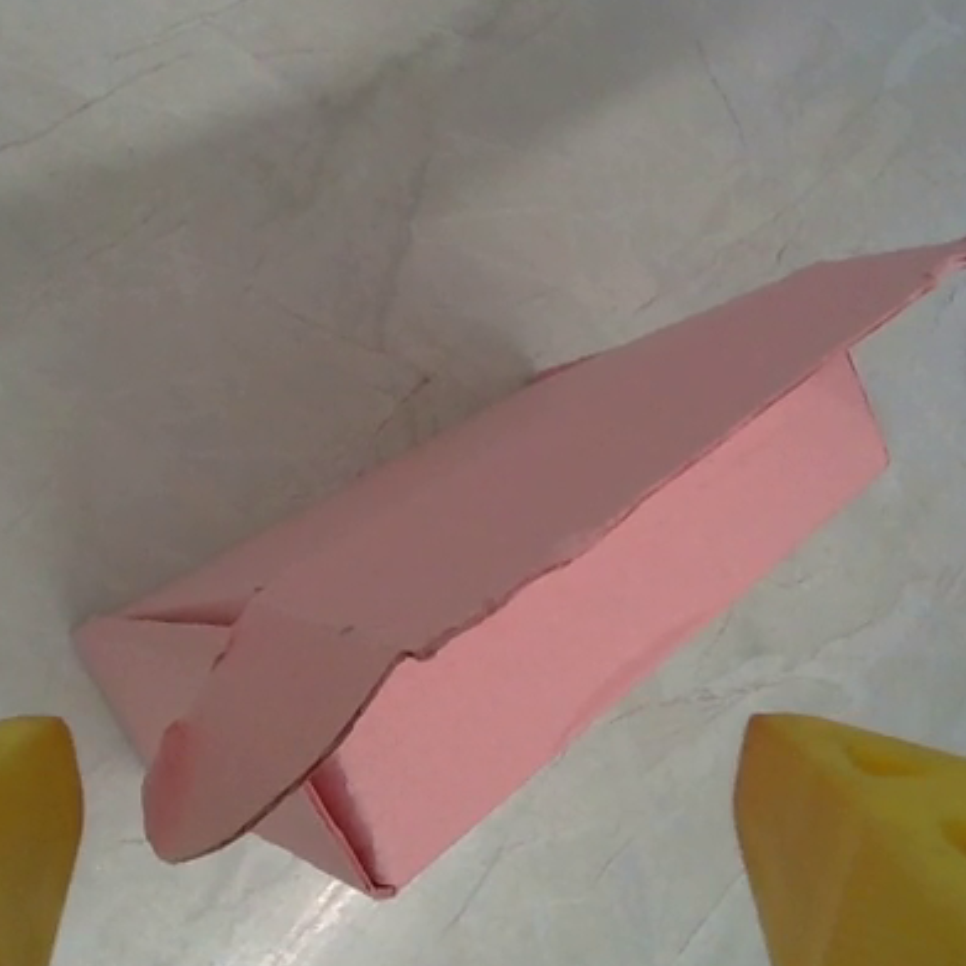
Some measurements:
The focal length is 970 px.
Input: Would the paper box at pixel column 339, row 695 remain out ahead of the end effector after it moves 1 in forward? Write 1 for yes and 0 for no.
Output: 0
